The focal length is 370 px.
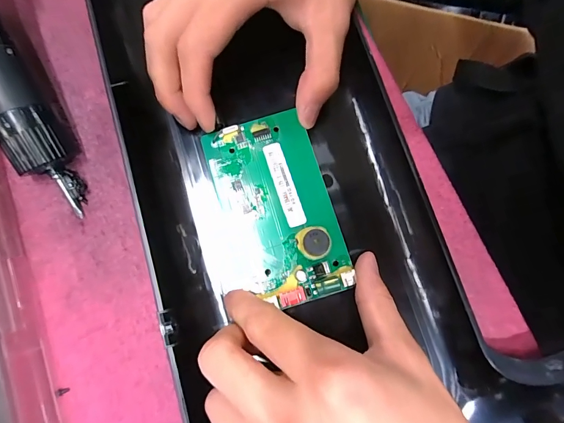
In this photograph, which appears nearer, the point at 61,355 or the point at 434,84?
the point at 61,355

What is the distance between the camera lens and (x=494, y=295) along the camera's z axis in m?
0.205

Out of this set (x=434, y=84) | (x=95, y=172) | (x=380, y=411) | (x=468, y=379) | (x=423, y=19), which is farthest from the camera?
(x=434, y=84)

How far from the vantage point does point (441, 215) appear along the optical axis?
0.707 feet

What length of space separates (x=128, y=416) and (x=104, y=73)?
0.648 feet

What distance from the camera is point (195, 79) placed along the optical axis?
0.621 ft

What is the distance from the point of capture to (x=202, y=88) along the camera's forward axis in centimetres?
19.2

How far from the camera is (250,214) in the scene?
207 mm

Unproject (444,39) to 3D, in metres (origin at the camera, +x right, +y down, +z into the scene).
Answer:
(0.245, -0.259, 0.561)

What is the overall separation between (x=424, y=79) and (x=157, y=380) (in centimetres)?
59.8

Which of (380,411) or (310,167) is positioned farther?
(310,167)

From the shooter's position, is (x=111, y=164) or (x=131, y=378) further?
(x=111, y=164)

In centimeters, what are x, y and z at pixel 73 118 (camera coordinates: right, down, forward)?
(-12.9, -5.8, 23.0)

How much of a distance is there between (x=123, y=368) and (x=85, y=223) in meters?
0.085

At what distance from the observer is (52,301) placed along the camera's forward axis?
0.681 ft

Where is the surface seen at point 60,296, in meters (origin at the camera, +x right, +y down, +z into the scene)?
(-0.124, 0.048, 0.208)

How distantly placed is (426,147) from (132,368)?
0.688 ft

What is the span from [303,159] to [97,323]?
147 millimetres

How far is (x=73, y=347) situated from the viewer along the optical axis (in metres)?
0.203

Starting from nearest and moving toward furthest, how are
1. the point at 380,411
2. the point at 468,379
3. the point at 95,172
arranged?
the point at 380,411 < the point at 468,379 < the point at 95,172

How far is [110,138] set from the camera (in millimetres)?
227

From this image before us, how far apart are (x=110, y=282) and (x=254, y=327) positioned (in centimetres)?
9.9

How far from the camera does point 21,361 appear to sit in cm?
19.7
